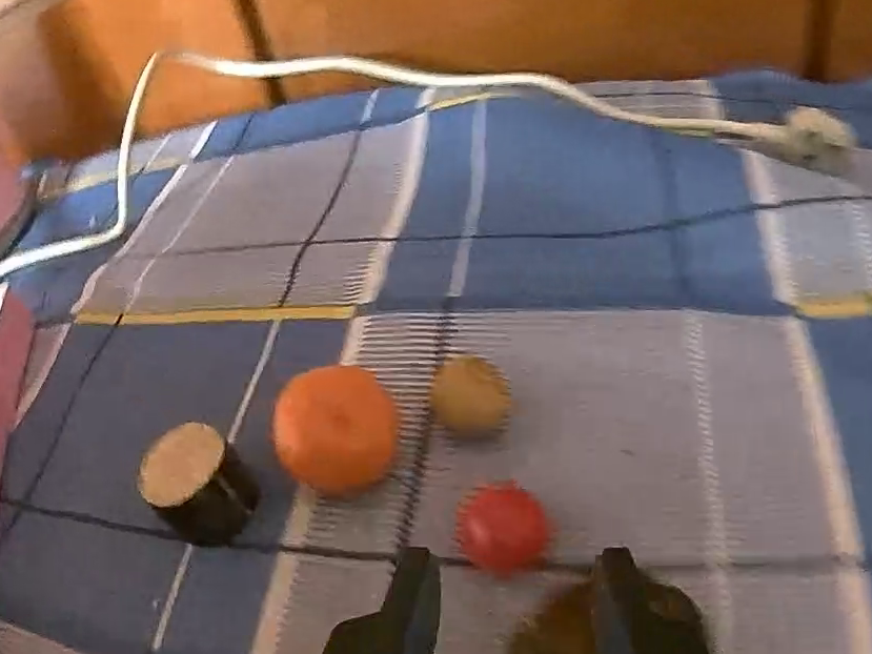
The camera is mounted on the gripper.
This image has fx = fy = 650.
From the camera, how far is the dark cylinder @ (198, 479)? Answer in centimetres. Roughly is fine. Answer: The dark cylinder @ (198, 479) sits about 18 cm away.
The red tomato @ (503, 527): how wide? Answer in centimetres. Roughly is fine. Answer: I'd say 3 cm.
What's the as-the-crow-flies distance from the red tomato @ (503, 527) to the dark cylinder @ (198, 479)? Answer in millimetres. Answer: Roughly 95 mm.
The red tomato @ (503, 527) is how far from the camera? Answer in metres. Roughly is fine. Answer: Maybe 0.17 m.
